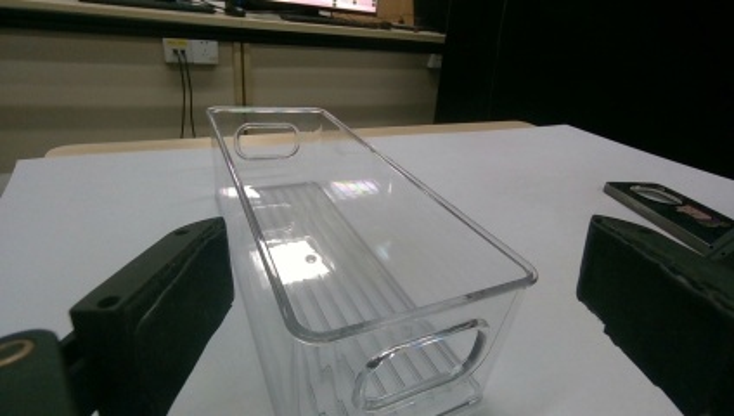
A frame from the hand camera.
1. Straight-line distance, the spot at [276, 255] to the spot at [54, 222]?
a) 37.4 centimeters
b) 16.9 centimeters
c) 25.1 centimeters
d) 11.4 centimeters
b
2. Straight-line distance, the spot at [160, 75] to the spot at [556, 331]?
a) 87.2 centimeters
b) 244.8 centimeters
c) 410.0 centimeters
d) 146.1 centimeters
d
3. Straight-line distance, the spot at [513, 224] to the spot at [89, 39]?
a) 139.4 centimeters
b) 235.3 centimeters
a
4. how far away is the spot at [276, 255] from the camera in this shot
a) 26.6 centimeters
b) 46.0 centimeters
a
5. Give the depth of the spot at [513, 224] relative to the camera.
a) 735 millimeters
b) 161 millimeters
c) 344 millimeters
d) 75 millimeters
c
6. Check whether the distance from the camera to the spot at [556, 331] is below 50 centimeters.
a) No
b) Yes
b
